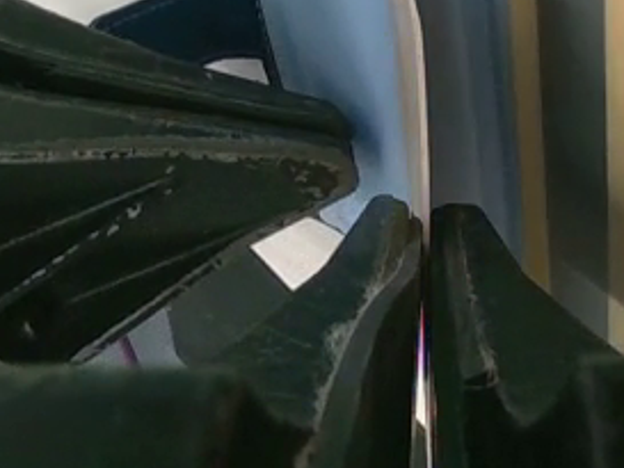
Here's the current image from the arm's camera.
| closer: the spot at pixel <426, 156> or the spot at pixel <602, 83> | The spot at pixel <602, 83>. |
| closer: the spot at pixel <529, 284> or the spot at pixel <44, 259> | The spot at pixel <529, 284>. |
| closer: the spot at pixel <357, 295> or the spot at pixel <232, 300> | The spot at pixel <357, 295>. |
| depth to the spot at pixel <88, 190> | 178 mm. |
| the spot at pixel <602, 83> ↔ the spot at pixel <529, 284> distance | 39 mm. |
